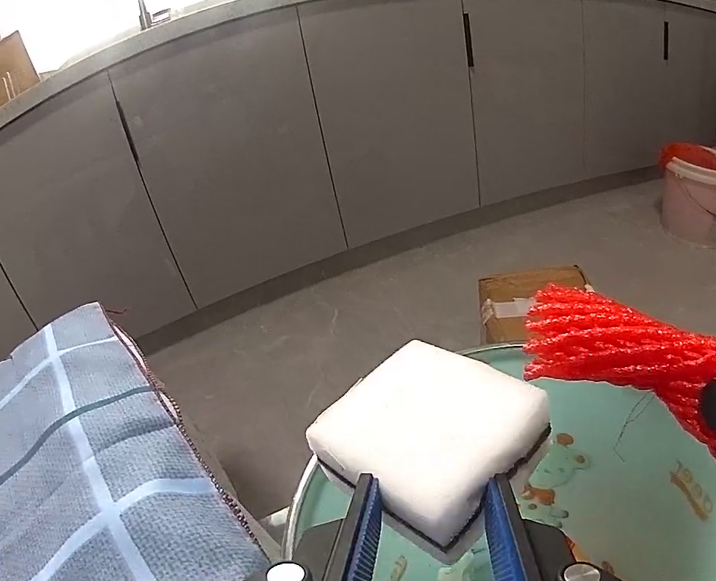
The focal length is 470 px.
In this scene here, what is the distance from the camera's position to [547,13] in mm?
1067

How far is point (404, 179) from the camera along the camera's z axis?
1.210m

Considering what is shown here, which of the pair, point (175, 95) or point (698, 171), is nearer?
point (175, 95)

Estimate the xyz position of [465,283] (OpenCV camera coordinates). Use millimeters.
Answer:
(268, -21, 1163)

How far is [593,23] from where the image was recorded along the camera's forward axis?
111.6 cm

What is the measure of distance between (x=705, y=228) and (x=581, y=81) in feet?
1.888

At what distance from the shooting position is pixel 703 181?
1.000m

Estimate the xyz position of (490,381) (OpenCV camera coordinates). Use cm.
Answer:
(3.9, 2.7, 13.2)

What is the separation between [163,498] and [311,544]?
0.507 feet

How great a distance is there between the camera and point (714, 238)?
1.096 m

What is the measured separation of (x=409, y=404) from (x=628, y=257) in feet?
4.067

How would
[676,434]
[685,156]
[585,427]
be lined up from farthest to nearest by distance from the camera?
[685,156] → [585,427] → [676,434]

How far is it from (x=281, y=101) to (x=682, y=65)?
1401 mm

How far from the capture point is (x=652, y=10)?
1.133m

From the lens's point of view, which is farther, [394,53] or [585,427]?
[394,53]

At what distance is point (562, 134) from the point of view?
128.6 cm

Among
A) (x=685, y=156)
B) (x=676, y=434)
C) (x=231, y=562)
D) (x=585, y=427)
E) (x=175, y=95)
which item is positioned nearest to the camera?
(x=231, y=562)

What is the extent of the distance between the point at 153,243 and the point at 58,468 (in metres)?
0.905

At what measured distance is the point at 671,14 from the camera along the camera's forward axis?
3.784 feet

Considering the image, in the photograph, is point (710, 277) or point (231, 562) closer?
point (231, 562)

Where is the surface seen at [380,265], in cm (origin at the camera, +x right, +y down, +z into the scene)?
(6.2, -7.1, 130.5)

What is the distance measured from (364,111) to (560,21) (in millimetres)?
636

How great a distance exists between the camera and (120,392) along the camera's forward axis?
29.4 centimetres
